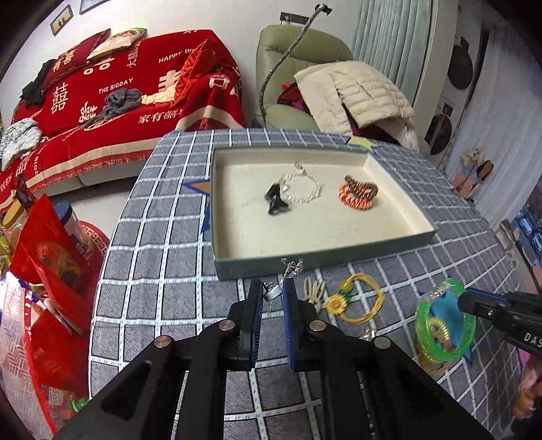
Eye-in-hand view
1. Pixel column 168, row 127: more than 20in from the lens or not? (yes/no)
yes
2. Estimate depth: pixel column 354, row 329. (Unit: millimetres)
~170mm
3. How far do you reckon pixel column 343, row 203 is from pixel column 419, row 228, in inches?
~5.1in
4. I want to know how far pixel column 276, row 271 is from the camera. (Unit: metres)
~0.197m
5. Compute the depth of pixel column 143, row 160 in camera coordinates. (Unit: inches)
~34.5in
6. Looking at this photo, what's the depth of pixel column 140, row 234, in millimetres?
~215mm
